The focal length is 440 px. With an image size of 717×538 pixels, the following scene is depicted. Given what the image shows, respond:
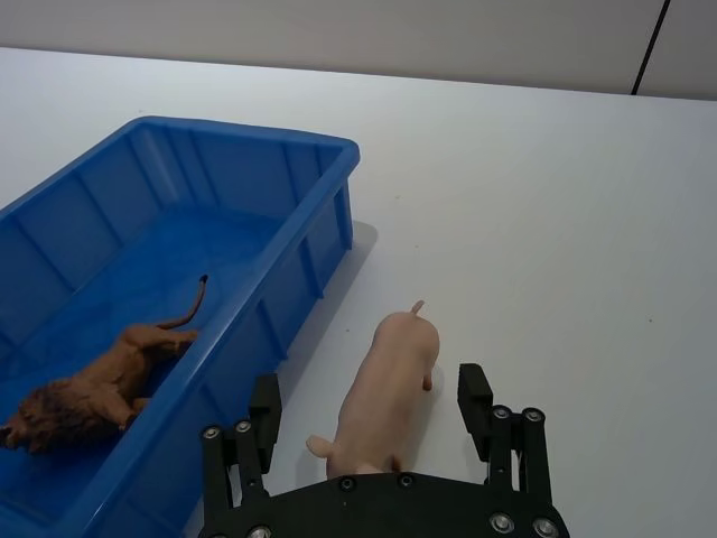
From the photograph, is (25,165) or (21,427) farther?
(25,165)

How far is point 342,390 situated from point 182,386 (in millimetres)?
95

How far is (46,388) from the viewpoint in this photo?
204 mm

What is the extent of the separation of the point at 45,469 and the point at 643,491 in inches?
10.86

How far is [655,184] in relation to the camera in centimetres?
33.7

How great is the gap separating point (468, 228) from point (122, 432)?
9.72 inches

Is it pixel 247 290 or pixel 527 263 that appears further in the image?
pixel 527 263

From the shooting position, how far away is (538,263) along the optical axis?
0.289 m

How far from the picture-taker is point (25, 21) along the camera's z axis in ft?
2.151

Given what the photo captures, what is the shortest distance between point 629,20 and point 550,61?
71 millimetres

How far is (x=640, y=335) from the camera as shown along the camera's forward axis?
0.799 feet

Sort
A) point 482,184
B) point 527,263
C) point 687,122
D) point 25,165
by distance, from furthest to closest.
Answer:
point 25,165 → point 687,122 → point 482,184 → point 527,263

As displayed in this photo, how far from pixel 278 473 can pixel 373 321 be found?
99 millimetres

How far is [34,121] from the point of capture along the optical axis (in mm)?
513

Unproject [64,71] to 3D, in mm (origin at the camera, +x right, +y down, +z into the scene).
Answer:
(-408, -277, 609)

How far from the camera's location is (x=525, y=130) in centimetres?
40.5

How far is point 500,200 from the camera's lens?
339 mm

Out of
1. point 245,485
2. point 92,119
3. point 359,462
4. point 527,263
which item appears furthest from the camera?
point 92,119

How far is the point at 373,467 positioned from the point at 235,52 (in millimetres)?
565

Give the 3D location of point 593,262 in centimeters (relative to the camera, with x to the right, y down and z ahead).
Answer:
(15.4, -0.4, 28.5)

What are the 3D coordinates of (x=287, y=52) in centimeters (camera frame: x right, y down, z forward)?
(-8.6, -26.9, 54.3)

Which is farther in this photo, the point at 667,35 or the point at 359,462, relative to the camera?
the point at 667,35

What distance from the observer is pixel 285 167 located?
0.980ft
